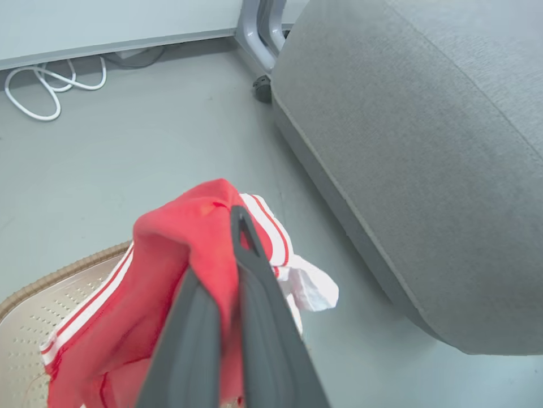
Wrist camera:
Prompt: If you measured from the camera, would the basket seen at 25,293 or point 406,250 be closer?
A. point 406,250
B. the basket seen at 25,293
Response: B

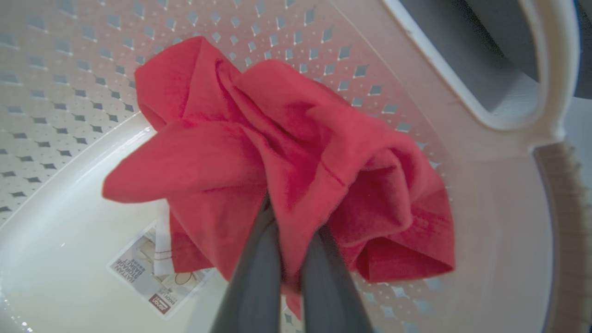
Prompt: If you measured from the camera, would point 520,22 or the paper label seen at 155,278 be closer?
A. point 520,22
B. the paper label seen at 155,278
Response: B

